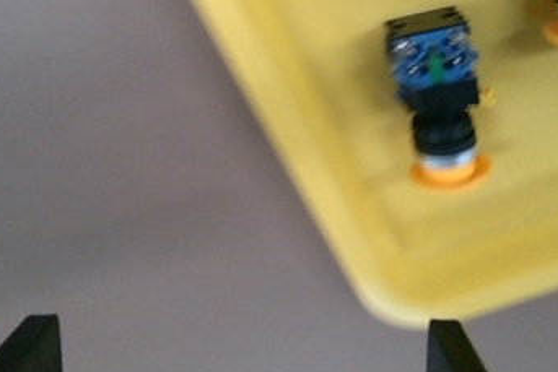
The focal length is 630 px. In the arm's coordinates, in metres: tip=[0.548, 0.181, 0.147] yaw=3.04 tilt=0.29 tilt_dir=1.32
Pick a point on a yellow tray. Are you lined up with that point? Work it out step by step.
Yellow tray: at (306, 184)
Spot straight below the gripper: (277, 130)
Gap right in the image ≈ 0.013 m
Gap up in the image ≈ -0.028 m
Image right, in the arm's axes = (cos(yaw), sin(yaw)) = (cos(3.04), sin(3.04)) = (-0.995, 0.101)
Image up, in the arm's axes = (-sin(yaw), cos(yaw)) = (-0.101, -0.995)
Move = gap right · image right + gap up · image up = 0.013 · (-0.995, 0.101) + (-0.028) · (-0.101, -0.995) = (-0.010, 0.029) m
New position = tip + move = (0.548, 0.181) + (-0.010, 0.029) = (0.538, 0.210) m
Distance to move = √((-0.010)² + 0.029²) = 0.031 m
Lined up (within 0.02 m)? 0.031 ≥ 0.02, so no
